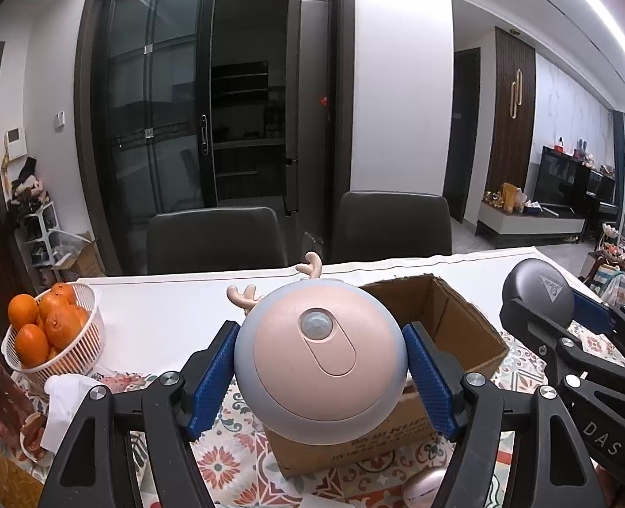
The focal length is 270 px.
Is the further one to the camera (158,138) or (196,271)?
(158,138)

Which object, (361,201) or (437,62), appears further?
(437,62)

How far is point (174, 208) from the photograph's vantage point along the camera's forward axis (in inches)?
55.84

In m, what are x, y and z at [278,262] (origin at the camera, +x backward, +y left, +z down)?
(-0.659, 0.083, 0.020)

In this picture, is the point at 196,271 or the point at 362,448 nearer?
the point at 362,448

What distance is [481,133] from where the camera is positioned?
2.216 m

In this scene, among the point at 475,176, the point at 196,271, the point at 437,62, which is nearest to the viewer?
the point at 196,271

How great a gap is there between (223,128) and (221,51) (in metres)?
0.981

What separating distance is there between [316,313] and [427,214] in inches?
31.41

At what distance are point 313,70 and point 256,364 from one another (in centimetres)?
156.1

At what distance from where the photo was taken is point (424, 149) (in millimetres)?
1328

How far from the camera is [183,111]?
116.1 centimetres

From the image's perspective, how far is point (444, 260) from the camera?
0.636m

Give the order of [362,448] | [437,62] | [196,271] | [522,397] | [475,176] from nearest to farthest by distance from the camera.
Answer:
[522,397]
[362,448]
[196,271]
[437,62]
[475,176]

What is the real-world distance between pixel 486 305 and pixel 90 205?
6.110ft

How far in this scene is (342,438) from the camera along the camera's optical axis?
82 mm

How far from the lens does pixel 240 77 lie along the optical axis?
2.592 meters

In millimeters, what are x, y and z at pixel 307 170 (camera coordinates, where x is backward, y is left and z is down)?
(-1539, 30, -487)

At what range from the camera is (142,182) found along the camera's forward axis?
51.40 inches

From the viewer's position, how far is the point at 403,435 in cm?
21.8

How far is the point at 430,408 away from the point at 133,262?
1.910 m

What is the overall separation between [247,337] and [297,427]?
0.125ft

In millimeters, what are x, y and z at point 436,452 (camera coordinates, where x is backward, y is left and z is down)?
(-236, -147, 239)
